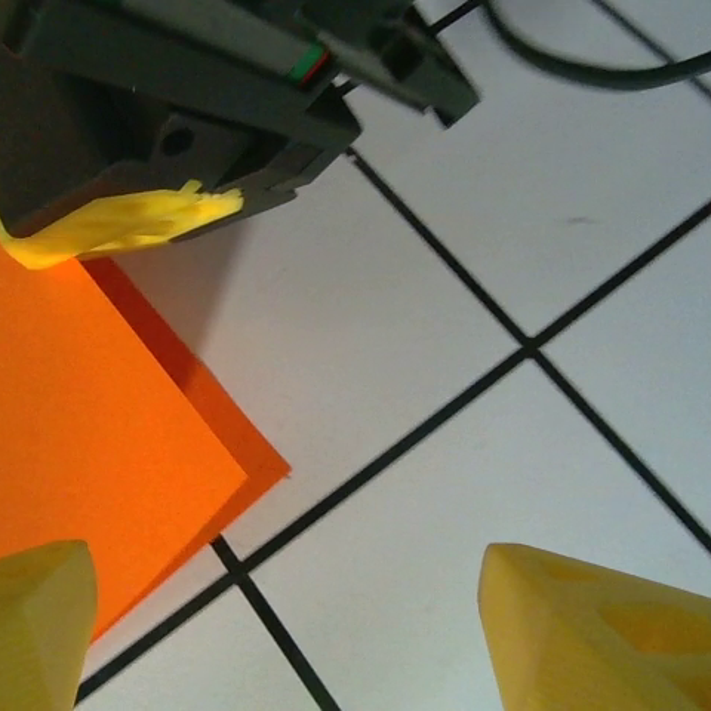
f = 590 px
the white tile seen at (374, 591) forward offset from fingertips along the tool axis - 4 cm
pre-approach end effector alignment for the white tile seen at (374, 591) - right by 2 cm, then down by 5 cm
